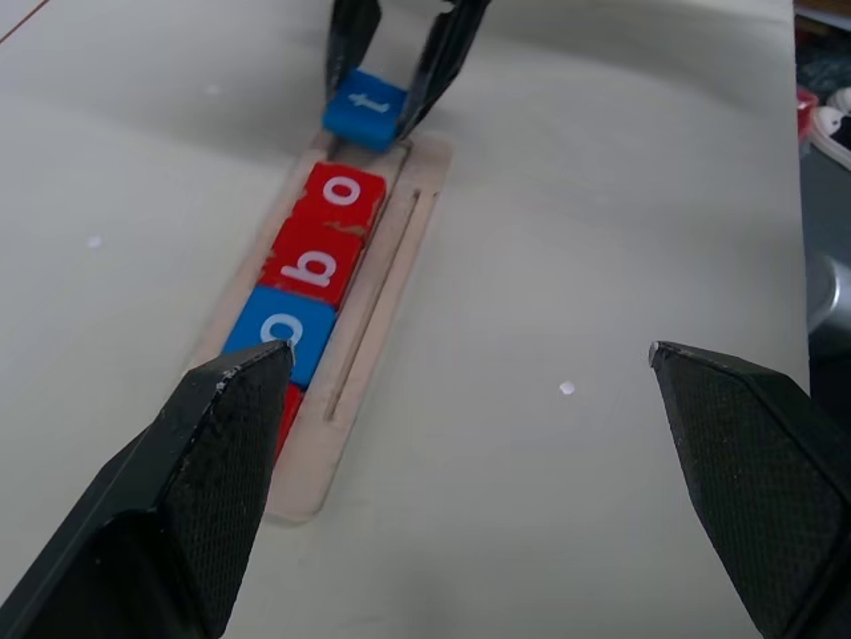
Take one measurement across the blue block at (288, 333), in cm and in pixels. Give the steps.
Real span ≈ 3.1 cm
Edges: (242, 313), (323, 349)
Apparent span = √((323 - 242)² + (349 - 313)²) = 89 px
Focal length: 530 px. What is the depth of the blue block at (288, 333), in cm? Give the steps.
Depth = focal length · real span / apparent span = 530 · 3.1 / 89 = 18.5 cm
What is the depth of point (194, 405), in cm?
6.7
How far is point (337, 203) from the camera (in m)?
0.204
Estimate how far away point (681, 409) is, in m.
0.089
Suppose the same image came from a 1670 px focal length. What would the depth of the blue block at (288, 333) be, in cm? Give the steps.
Depth = focal length · real span / apparent span = 1670 · 3.1 / 89 = 58.2 cm
